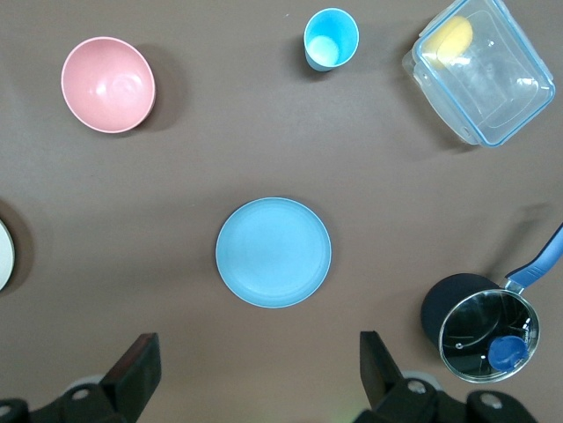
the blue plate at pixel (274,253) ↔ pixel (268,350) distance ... 19.4 cm
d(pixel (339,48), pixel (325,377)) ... 59.4 cm
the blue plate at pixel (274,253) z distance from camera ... 60.6 cm
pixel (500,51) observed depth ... 51.2 cm
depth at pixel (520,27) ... 54.4 cm
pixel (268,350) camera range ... 64.6 cm
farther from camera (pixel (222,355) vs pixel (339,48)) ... pixel (222,355)
